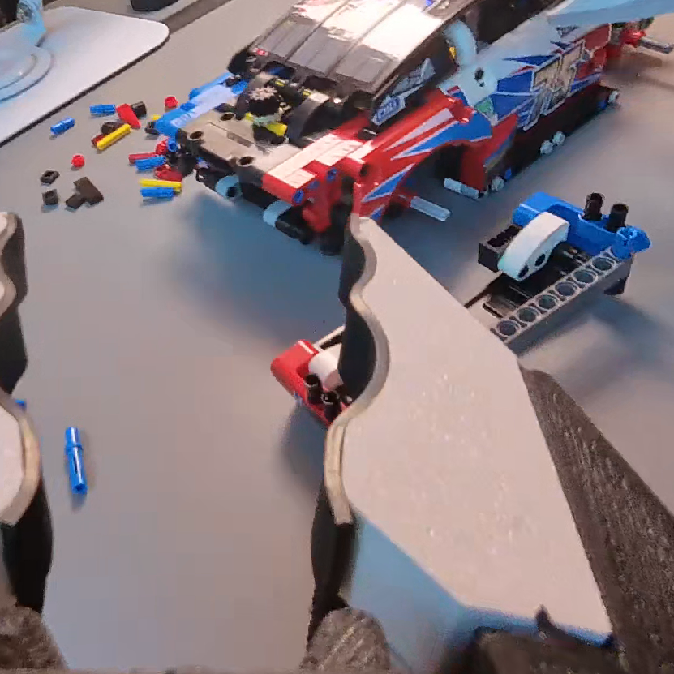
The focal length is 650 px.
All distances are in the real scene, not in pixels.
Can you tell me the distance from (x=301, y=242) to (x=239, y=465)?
0.11m

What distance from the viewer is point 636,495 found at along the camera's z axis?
0.279 feet

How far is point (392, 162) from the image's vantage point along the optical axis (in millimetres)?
237

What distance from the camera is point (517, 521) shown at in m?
0.08

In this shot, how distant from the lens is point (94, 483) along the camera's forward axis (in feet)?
0.68

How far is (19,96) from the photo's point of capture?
1.289ft

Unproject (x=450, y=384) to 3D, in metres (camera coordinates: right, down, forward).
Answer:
(0.014, 0.006, 0.095)

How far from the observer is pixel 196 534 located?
0.640ft

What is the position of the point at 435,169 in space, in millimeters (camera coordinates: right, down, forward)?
(41, -75, 301)

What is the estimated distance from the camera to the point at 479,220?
0.916 ft

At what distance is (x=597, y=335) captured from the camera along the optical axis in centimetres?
23.7

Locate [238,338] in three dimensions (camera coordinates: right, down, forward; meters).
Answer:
(-0.038, 0.000, 0.245)

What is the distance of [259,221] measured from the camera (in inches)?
11.38
